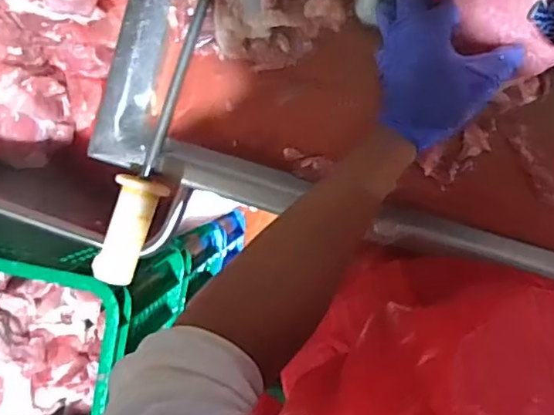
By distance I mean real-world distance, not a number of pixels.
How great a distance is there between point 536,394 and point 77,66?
88.4 centimetres

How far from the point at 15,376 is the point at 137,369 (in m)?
0.67

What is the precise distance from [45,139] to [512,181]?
0.76 m

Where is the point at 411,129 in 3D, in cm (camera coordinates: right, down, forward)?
(10.2, -5.9, 41.5)

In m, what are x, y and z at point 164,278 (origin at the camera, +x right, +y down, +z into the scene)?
(-0.181, 0.112, 0.927)

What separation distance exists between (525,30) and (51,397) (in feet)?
2.84

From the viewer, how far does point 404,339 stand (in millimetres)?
320

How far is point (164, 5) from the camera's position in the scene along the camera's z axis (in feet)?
1.82

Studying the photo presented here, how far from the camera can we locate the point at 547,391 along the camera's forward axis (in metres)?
0.27

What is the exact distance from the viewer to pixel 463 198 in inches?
21.41

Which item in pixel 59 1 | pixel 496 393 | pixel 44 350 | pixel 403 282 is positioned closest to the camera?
pixel 496 393

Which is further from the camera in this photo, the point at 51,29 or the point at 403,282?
the point at 51,29

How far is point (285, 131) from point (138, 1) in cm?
19.6

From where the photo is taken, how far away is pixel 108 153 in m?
0.57

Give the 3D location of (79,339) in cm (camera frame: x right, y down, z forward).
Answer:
(-32.3, 21.4, 94.8)

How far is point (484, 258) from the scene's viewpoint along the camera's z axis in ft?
1.62

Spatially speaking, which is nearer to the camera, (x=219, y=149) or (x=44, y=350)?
(x=219, y=149)

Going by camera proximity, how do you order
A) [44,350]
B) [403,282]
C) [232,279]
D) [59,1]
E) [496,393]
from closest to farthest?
[496,393] < [232,279] < [403,282] < [59,1] < [44,350]

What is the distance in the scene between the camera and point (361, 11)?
1.649ft

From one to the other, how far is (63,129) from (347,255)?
0.72 m

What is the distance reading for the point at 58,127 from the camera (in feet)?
3.17

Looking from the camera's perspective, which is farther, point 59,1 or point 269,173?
point 59,1

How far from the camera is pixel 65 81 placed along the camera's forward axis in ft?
3.20
